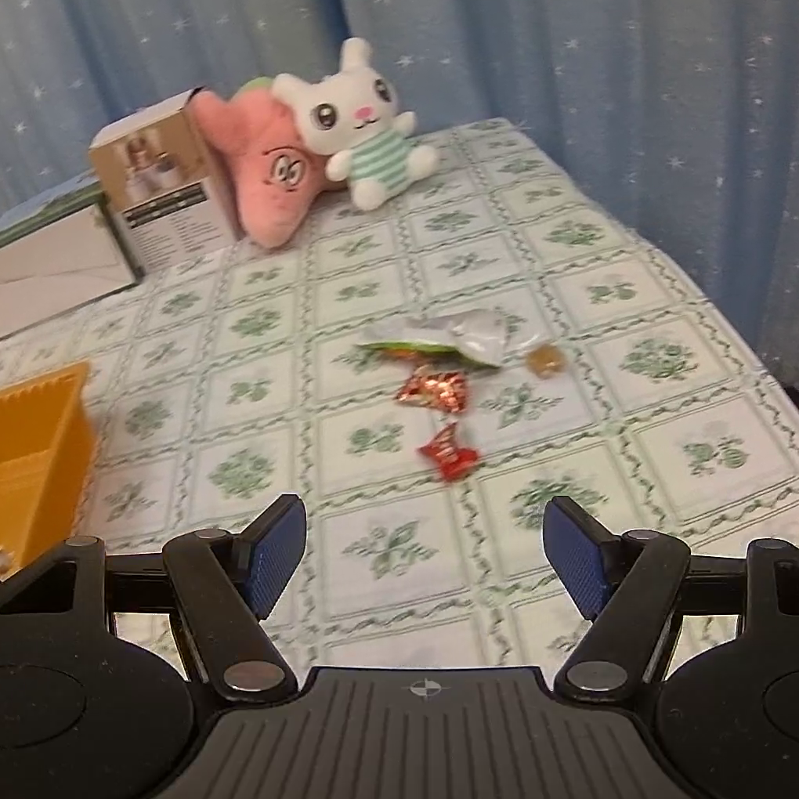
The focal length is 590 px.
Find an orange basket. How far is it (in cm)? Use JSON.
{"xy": [1, 474], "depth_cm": 46.2}
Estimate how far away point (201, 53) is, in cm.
79.2
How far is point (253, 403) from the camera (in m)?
0.454
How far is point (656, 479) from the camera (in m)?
0.321
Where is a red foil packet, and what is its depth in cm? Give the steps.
Pixel: (454, 460)
Opposite edges: (436, 435), (468, 472)
Span in the image = √((468 - 436)² + (472 - 435)²) = 49 px
Physical span ≈ 3.0 cm
Depth = focal length × physical span / span in the image = 590 × 3.0 / 49 = 36.1 cm
